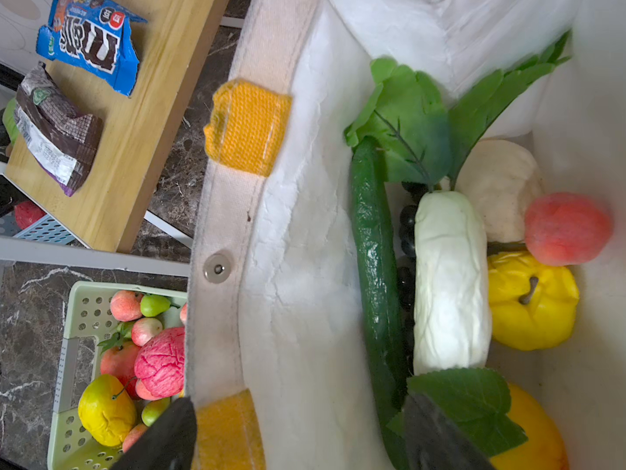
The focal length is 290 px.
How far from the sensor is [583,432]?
17.9 centimetres

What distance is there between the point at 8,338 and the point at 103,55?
0.61 m

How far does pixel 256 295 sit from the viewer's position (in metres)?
0.17

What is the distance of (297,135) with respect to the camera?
15.9 centimetres

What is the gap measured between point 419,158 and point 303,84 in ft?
0.27

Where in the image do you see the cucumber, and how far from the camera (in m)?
(374,279), 0.208 m

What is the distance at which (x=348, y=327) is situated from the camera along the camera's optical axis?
22.5cm

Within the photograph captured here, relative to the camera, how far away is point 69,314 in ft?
1.10

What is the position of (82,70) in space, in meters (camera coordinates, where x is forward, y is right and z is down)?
(0.250, -0.201, -0.134)

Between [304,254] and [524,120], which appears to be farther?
[524,120]

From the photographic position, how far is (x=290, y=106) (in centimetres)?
15.2

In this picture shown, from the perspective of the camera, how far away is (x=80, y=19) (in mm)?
217

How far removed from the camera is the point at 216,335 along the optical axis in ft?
0.48

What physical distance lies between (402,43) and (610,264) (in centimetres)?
16.1

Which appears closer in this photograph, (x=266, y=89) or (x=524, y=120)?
(x=266, y=89)

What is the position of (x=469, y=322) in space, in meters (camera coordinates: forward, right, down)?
(0.167, 0.087, 0.046)

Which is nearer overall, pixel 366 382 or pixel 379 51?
pixel 379 51

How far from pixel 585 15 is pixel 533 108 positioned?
7.8 cm

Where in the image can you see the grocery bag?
[304, 256]
